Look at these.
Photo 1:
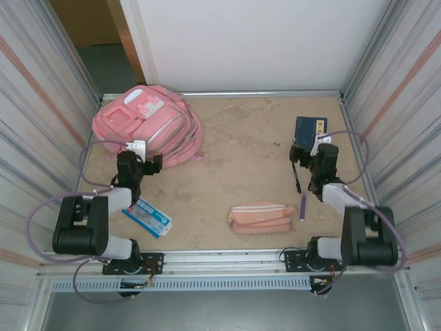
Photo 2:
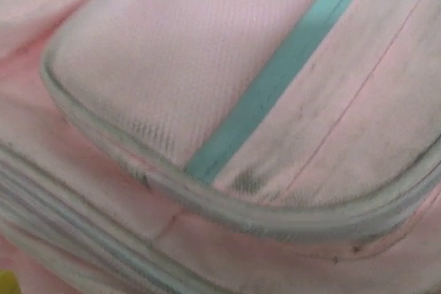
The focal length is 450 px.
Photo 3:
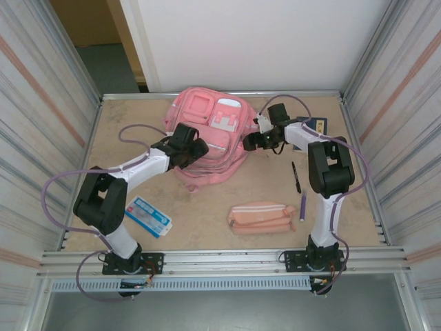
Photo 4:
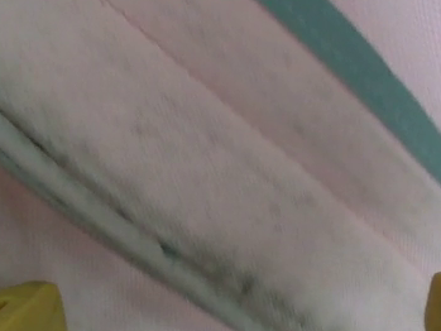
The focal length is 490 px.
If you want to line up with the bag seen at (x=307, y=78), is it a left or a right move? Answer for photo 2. right
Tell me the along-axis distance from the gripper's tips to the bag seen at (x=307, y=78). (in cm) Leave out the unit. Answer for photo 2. 6.1
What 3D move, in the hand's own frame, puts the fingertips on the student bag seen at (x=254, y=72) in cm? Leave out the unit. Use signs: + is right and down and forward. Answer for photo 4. (0.3, -3.5, 2.8)
